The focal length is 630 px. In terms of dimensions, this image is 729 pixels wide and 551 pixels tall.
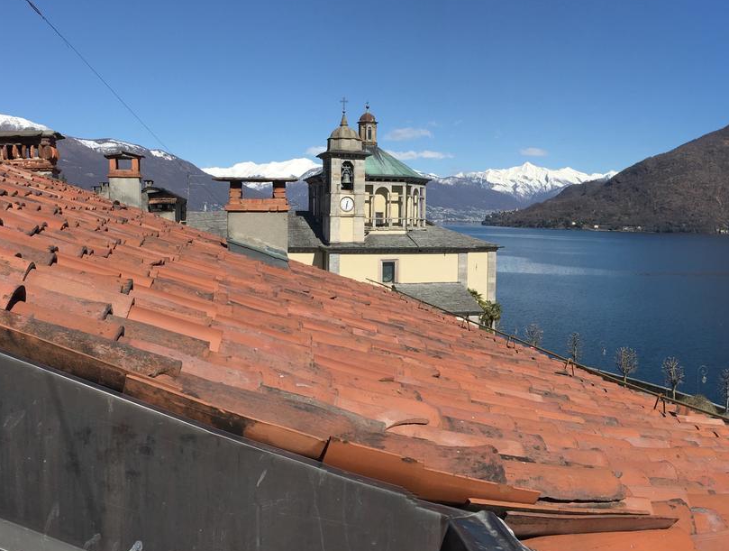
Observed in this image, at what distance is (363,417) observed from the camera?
8.11 ft

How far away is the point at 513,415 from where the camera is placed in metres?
3.63

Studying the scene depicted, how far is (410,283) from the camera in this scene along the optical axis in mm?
40049

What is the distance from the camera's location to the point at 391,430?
2.61m

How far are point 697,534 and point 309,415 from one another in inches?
77.7

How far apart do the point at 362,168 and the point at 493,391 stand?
36.7 metres

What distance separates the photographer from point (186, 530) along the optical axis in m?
1.67

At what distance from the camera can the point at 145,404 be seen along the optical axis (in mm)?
1671

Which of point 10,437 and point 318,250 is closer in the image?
point 10,437

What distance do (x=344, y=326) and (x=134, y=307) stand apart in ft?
7.38

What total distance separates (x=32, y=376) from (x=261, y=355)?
147 centimetres

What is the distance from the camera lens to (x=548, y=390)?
491 centimetres

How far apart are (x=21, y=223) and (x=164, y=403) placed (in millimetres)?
3034

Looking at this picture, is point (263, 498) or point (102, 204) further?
point (102, 204)

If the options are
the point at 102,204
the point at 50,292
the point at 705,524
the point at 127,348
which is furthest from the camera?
the point at 102,204

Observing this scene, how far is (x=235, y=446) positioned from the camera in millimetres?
1680

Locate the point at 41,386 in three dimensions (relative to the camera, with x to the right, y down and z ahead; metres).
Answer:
(-0.85, 0.29, 1.62)

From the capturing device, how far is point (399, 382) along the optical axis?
3473 millimetres

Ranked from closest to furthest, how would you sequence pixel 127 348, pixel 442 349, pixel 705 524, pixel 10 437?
1. pixel 10 437
2. pixel 127 348
3. pixel 705 524
4. pixel 442 349

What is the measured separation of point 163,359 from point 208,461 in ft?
1.57

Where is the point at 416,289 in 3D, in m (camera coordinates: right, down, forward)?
(3.17, 0.84, 38.10)

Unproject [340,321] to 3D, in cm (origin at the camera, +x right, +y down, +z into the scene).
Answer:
(-20, 39, 520)

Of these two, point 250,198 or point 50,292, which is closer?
point 50,292
